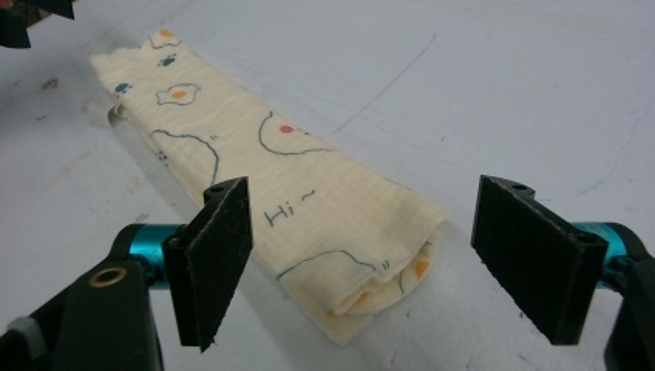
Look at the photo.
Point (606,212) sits 14.8 centimetres from the camera.
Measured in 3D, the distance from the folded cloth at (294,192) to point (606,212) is 14.1 centimetres.
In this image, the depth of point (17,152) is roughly 27.4 centimetres.
